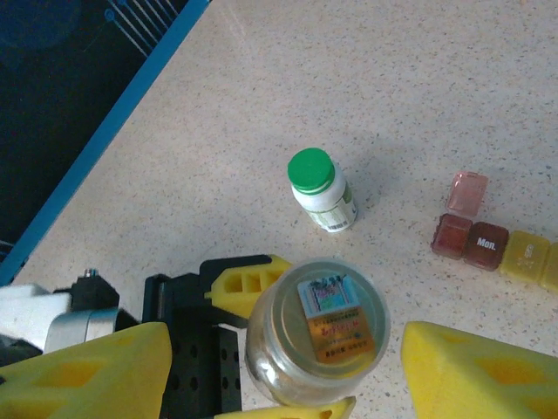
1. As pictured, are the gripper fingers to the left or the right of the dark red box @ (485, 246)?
left
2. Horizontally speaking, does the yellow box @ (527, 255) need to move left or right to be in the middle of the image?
left
